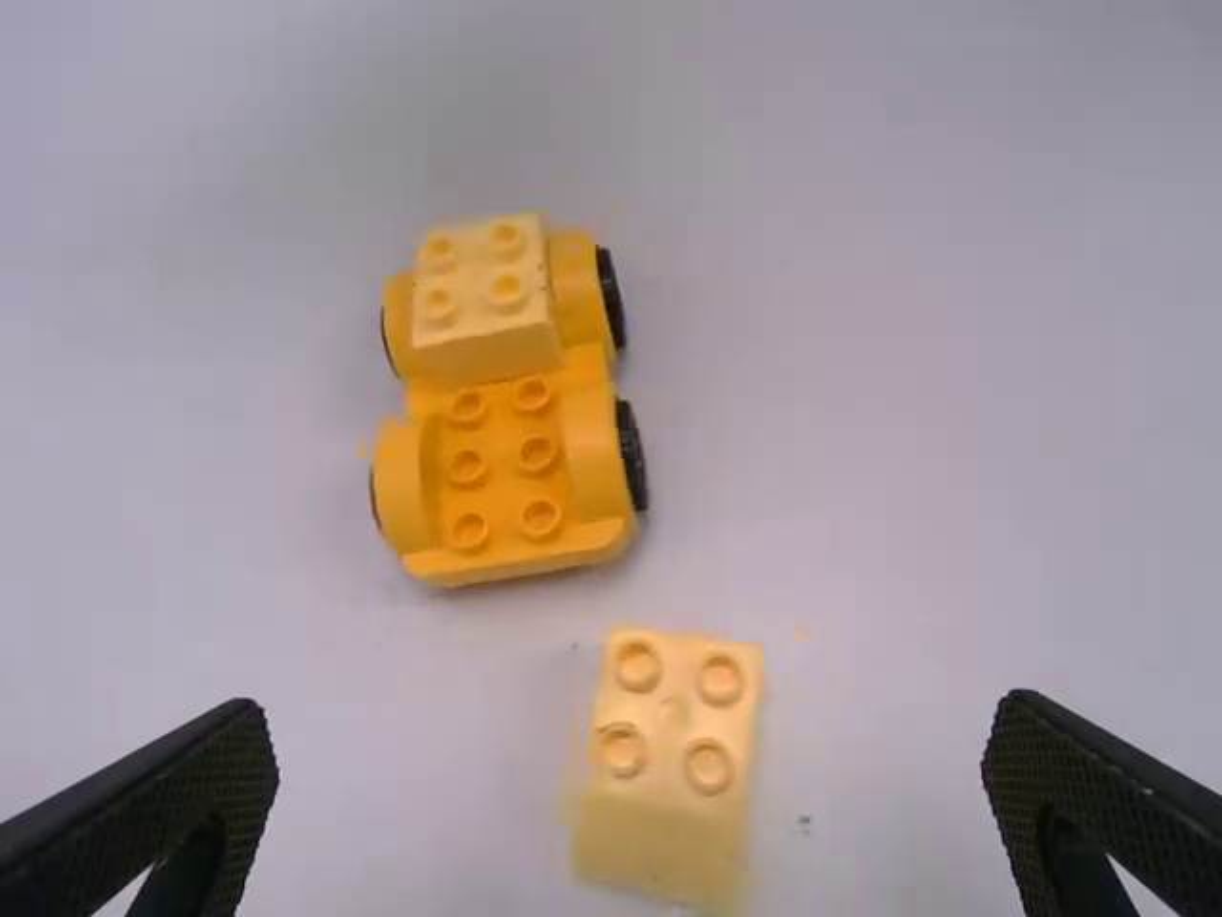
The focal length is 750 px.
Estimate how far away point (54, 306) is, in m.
0.252
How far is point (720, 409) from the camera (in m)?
0.193
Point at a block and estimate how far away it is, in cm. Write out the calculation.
Pixel: (659, 831)
Opposite edges: (586, 757), (749, 780)
Size in the image = √((749 - 586)² + (780 - 757)²) = 165 px
Real size ≈ 3.1 cm
Depth = focal length × real size / size in the image = 750 × 3.1 / 165 = 14.1 cm
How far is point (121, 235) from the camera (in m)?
0.264
